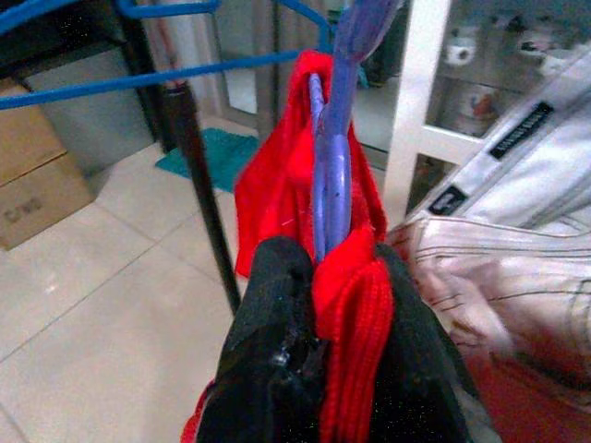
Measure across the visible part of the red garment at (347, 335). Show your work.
True size ~ 1.1 cm
Endpoints: (320, 337), (389, 333)
Apparent size = sqrt((389 - 320)**2 + (337 - 333)**2) = 69 px
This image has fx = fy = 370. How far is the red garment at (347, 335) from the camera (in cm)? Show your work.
Distance = focal length * true size / apparent size = 370 * 1.1 / 69 = 5.9 cm
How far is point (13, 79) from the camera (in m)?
1.089
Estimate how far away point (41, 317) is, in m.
0.958
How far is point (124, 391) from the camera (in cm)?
81.0
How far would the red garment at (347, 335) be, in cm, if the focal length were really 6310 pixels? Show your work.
Distance = focal length * true size / apparent size = 6310 * 1.1 / 69 = 100.6 cm
